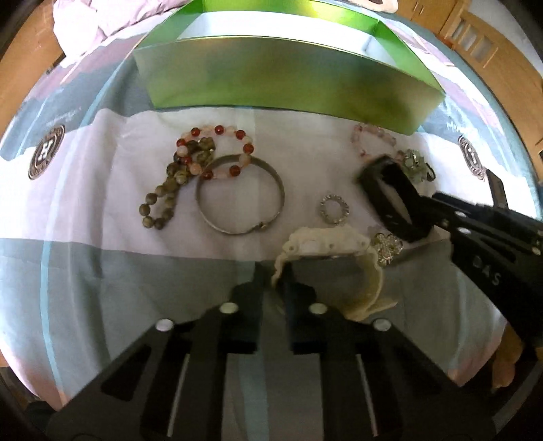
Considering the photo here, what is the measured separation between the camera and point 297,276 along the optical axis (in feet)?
0.423

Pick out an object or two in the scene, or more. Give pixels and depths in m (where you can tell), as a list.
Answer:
- black watch (393,200): 0.155 m
- silver bangle (239,196)
- open green box (281,81): 0.141 m
- small ring (334,210)
- cream watch (325,243): 0.110 m

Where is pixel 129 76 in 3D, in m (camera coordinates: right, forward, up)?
(-0.179, 0.173, 0.175)

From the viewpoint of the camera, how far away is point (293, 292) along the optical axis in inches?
3.60

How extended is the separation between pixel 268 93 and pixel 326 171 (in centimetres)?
8.1

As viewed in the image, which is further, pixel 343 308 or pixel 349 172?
pixel 349 172

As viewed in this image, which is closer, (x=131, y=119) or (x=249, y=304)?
(x=249, y=304)

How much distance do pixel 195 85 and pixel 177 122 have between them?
0.122ft

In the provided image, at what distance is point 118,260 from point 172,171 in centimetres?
7.6

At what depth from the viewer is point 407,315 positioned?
0.407ft

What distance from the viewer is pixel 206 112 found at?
0.163m

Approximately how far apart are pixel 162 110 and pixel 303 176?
0.481 ft

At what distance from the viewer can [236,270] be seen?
12.6cm

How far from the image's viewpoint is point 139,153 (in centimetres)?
14.5

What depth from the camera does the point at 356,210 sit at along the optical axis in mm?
148

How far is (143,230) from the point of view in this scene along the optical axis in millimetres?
126

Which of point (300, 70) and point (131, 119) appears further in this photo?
point (131, 119)

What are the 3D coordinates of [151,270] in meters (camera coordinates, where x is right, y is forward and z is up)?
(-0.079, 0.119, -0.037)
